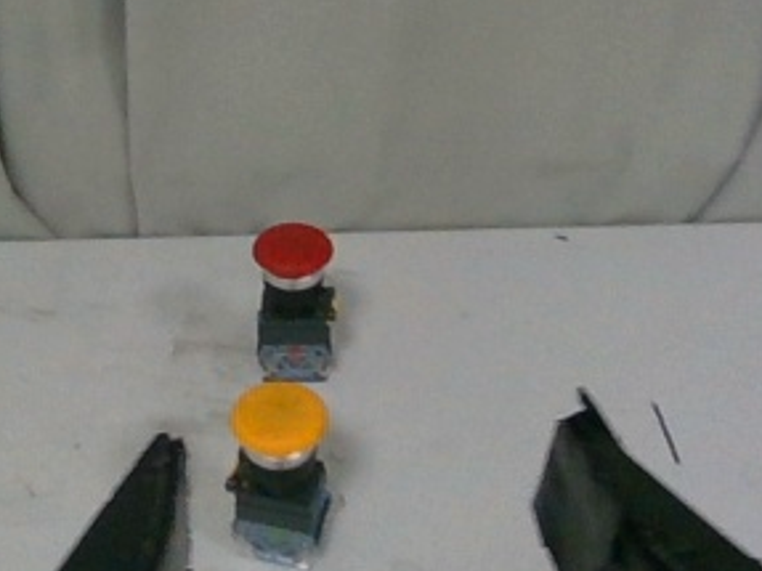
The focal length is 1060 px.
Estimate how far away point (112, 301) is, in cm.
58.4
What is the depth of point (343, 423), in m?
0.504
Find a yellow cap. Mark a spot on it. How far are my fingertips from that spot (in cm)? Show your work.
Where the fingertips would meet: at (324, 446), depth ≈ 10.0 cm
Yellow cap: at (277, 415), depth ≈ 40.6 cm
Forward = object depth - fingertip depth = 40.6 - 10.0 = 30.6 cm
Right of the fingertips ≈ 0.6 cm
Down from the fingertips ≈ 5.7 cm
Straight-line distance = √(forward² + right² + down²) = √(30.6² + 0.6² + 5.7²) = 31.1 cm
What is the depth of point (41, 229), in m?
0.624
